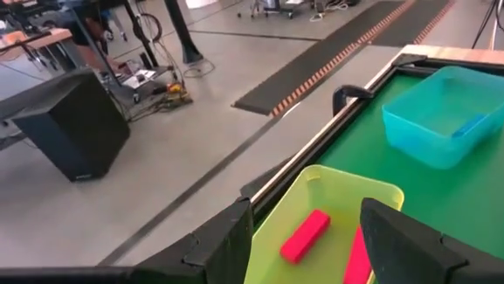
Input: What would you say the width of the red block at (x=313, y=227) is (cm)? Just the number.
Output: 2.6
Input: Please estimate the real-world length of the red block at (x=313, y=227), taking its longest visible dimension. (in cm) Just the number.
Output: 7.6
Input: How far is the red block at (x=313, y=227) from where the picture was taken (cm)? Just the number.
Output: 35.4
